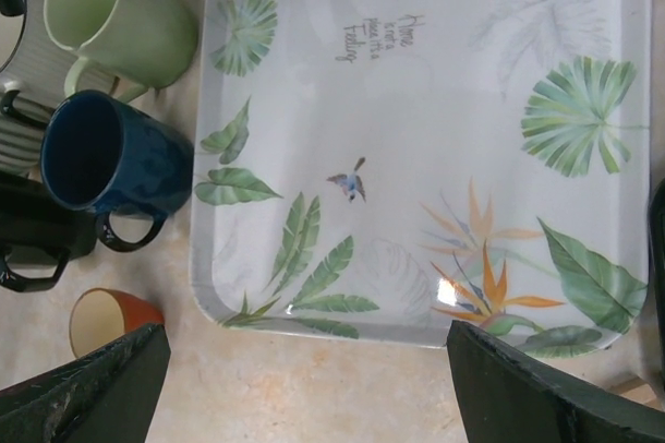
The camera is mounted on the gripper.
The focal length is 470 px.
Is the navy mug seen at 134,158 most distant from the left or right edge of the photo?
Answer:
Right
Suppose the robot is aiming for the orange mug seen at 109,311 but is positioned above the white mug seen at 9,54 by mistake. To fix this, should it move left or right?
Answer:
Right
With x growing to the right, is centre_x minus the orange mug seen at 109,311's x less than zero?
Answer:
No
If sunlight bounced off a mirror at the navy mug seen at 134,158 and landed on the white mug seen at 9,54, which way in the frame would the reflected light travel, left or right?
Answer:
Left
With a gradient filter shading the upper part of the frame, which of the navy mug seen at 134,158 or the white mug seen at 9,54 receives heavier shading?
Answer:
The white mug
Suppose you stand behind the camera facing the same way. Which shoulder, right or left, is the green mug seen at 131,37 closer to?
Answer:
Left
